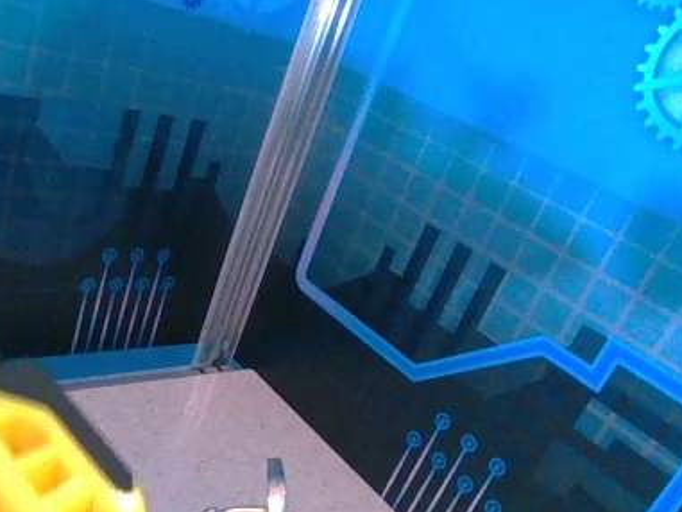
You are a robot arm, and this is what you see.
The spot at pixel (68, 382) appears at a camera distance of 0.811 metres.
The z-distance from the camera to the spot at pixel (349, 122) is 0.838 metres.
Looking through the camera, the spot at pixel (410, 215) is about 0.777 metres away.
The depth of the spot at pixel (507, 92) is 0.707 metres.
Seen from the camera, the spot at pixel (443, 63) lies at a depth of 0.756 metres.
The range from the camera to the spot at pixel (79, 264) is 0.773 metres.
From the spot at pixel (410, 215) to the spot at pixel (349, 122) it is 0.143 metres.
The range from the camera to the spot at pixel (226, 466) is 0.726 metres.
